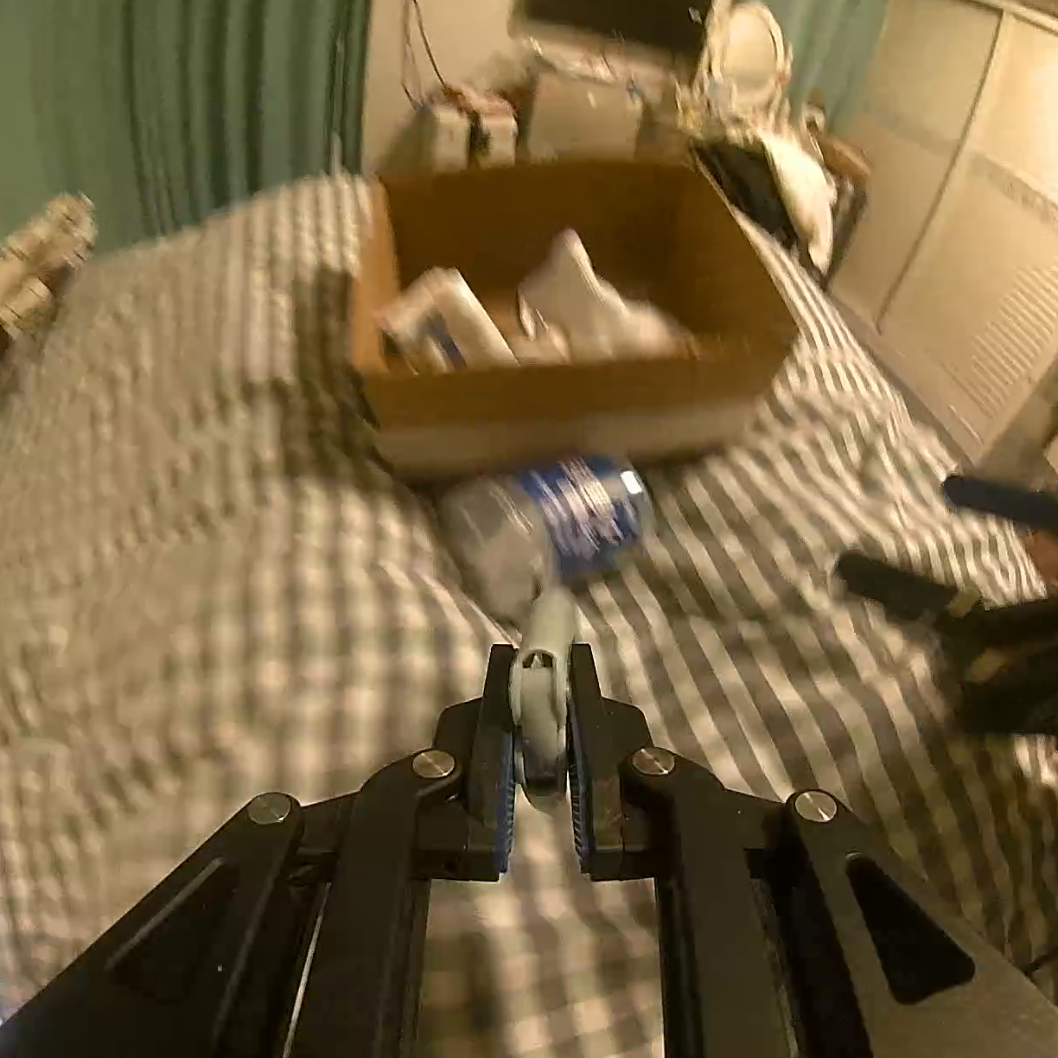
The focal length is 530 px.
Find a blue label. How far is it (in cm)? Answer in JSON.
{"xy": [583, 501], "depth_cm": 24.4}
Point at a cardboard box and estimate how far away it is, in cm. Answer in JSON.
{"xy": [654, 225], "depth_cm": 34.7}
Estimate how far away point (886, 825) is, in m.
0.15
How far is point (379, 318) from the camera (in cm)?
26.8
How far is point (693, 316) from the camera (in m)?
0.34
